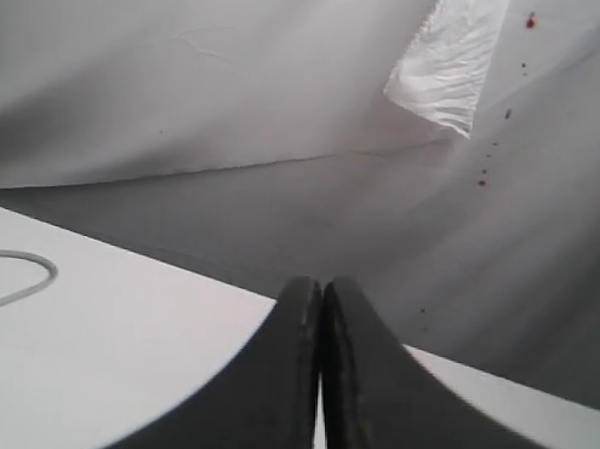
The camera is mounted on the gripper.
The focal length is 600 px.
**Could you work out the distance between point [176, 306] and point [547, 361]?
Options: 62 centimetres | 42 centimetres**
62 centimetres

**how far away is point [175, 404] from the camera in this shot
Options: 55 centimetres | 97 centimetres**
55 centimetres

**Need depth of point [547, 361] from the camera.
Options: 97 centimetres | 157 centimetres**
97 centimetres

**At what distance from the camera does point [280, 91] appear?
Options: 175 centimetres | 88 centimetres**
88 centimetres

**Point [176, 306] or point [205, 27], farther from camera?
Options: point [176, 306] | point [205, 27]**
point [205, 27]

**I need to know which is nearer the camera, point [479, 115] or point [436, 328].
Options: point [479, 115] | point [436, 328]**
point [479, 115]

